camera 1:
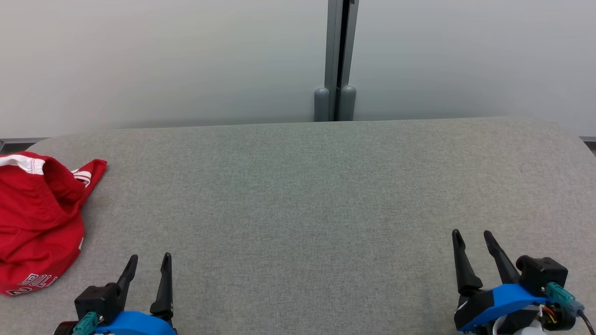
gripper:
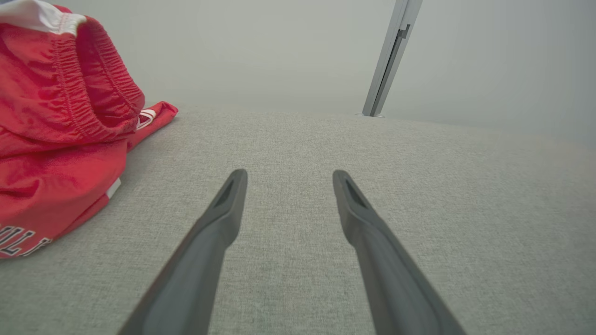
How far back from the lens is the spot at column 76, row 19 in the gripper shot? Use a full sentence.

The spot at column 76, row 19 in the gripper shot appears at a camera distance of 0.168 m.

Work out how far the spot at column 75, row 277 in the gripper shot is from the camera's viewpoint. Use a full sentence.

In camera coordinates, the spot at column 75, row 277 in the gripper shot has a depth of 0.154 m.

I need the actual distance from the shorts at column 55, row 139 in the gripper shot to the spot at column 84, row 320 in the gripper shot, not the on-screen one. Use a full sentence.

In the real scene, the shorts at column 55, row 139 in the gripper shot and the spot at column 84, row 320 in the gripper shot are separated by 0.134 m, point to point.

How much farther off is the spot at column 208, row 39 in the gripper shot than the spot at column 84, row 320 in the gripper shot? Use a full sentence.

How much farther the spot at column 208, row 39 in the gripper shot is than the spot at column 84, row 320 in the gripper shot from the camera: 0.468 m.

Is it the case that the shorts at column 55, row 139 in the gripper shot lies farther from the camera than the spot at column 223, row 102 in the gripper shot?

No.

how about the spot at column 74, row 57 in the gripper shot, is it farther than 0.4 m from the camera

No.

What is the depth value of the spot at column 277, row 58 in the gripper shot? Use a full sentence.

From where the picture was taken, the spot at column 277, row 58 in the gripper shot is about 0.633 m away.

